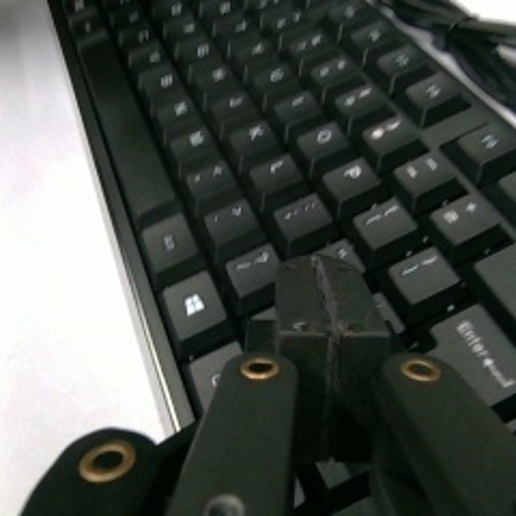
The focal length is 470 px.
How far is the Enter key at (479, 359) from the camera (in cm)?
10.3
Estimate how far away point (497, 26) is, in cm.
18.2
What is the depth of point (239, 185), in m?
0.150
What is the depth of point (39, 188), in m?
0.190
